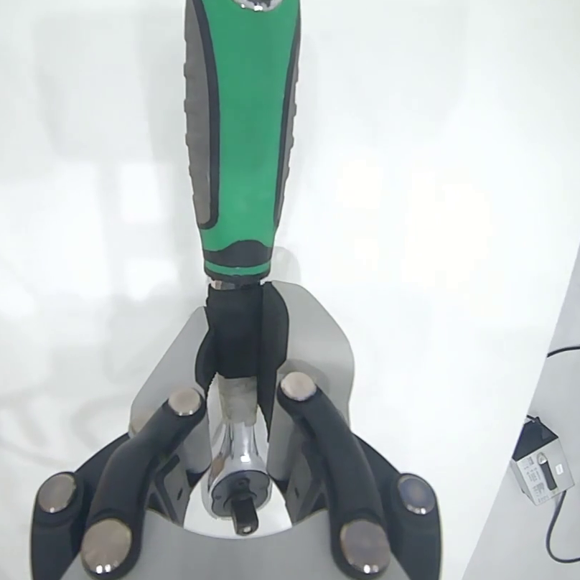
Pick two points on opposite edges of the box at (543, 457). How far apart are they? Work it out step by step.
Actual size: about 13.4 cm
Edges: (513, 472), (561, 449)
Size in pixels = sqrt((561 - 513)^2 + (472 - 449)^2) = 53 px
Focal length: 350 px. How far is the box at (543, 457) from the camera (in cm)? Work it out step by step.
Distance = focal length * actual size / size in pixels = 350 * 13.4 / 53 = 88.5 cm
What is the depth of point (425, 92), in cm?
11.1
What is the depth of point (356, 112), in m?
0.11
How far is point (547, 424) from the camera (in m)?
0.90
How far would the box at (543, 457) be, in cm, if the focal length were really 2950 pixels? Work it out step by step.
Distance = focal length * actual size / size in pixels = 2950 * 13.4 / 53 = 745.8 cm
